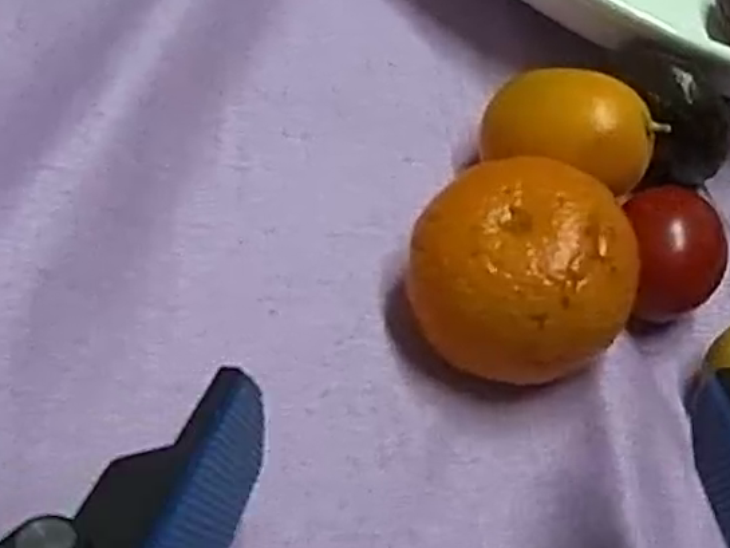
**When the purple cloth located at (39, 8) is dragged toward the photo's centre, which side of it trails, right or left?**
Left

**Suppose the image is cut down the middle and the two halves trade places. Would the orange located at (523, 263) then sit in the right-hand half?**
No

